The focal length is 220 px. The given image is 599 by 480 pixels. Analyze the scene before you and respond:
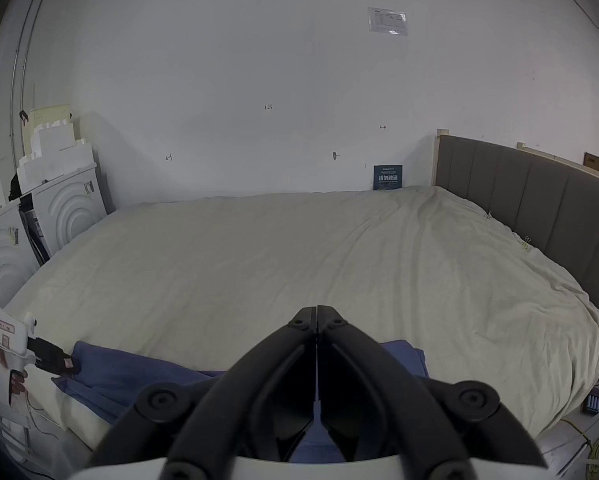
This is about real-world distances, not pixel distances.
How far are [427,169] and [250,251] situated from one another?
112.1 centimetres

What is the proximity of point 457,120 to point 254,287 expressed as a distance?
55.19 inches

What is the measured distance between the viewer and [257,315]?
0.438 m

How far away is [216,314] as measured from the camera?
43.9cm

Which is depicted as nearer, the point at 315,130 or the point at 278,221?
the point at 278,221

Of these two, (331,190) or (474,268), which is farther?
(331,190)

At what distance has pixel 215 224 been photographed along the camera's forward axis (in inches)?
32.83

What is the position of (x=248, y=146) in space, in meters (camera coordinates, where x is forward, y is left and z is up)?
(1.111, 0.283, 0.500)

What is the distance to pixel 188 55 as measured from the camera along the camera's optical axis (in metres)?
0.849

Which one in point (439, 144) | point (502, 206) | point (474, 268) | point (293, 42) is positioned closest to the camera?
point (474, 268)

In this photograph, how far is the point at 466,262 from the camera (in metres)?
0.477

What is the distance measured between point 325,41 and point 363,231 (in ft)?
3.281

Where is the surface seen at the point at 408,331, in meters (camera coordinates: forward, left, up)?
(0.360, -0.199, -0.175)

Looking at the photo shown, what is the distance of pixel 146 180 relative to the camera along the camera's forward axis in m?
1.203

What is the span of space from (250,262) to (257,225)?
240 mm

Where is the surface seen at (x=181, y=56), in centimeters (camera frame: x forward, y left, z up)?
(84.9, 69.9, 100.1)

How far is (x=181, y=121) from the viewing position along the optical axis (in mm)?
1038

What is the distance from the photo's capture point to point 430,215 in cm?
72.9

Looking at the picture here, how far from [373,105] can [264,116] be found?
0.587m

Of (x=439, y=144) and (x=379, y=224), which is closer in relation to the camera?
(x=379, y=224)

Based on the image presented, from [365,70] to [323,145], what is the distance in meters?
0.477

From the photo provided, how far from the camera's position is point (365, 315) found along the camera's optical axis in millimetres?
413

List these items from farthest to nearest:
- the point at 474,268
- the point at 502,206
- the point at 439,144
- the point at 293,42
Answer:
the point at 439,144 → the point at 293,42 → the point at 502,206 → the point at 474,268
